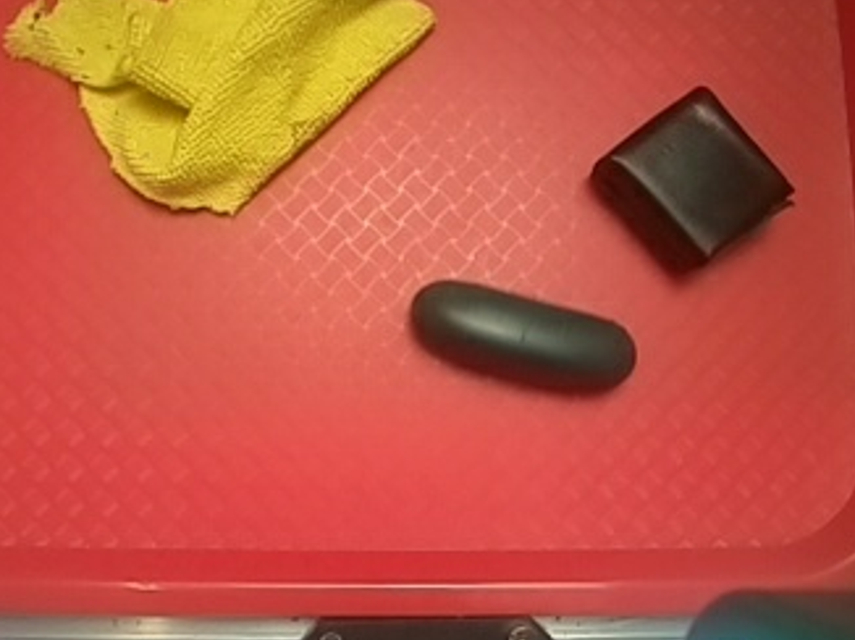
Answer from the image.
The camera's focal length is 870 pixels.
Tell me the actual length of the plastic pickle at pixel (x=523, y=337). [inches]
About 3.0 inches.

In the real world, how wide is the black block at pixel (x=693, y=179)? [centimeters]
About 4.5 centimeters.

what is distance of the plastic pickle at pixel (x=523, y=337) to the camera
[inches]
About 11.1 inches.

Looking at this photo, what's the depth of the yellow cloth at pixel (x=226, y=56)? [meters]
About 0.286 meters.

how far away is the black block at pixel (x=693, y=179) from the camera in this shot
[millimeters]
About 278 millimeters.

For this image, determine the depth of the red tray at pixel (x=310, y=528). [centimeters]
About 29.5 centimeters.

